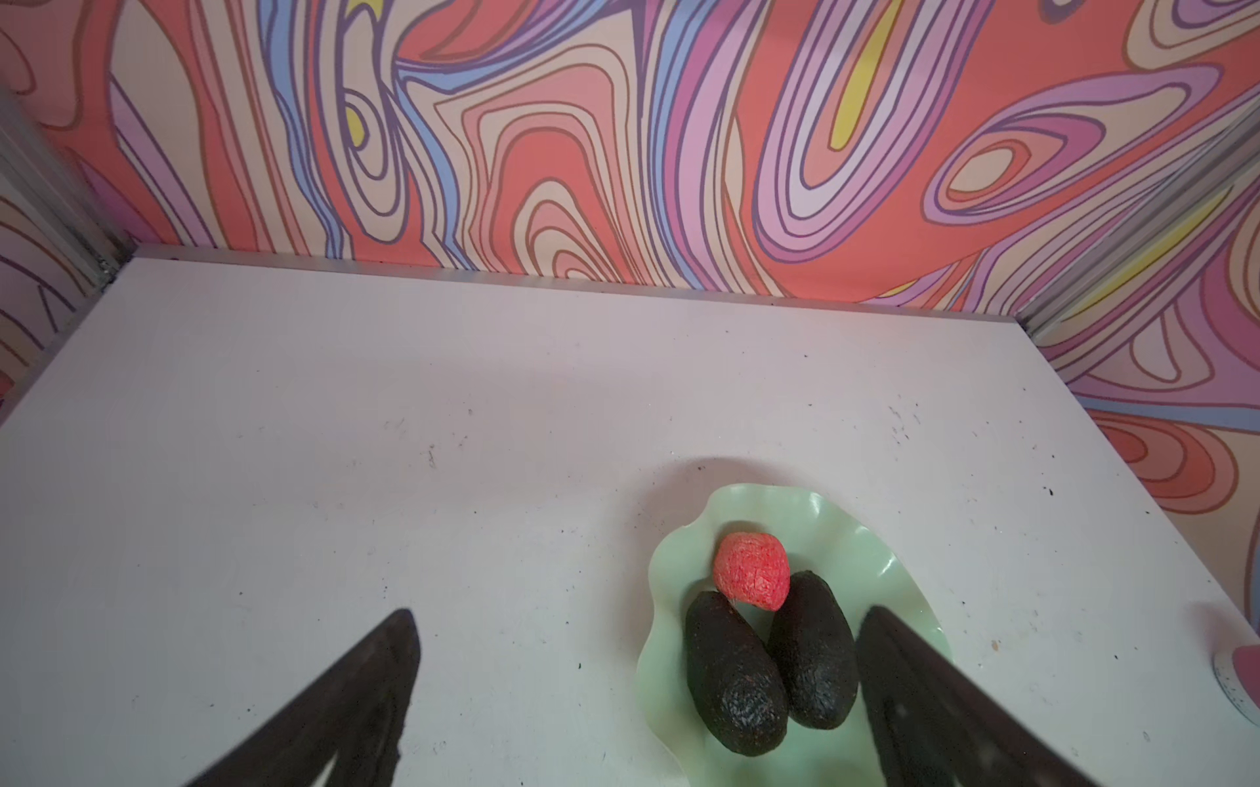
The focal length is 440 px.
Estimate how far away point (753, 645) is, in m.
0.293
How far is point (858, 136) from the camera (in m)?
0.470
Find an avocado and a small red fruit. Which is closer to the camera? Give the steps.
Avocado: at (732, 673), depth ≈ 27.9 cm
Small red fruit: at (750, 564), depth ≈ 31.1 cm
Comparison: 27.9 < 31.1
Closer: avocado
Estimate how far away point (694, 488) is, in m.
0.412
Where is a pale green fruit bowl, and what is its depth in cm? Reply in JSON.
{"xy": [829, 758], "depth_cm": 30.9}
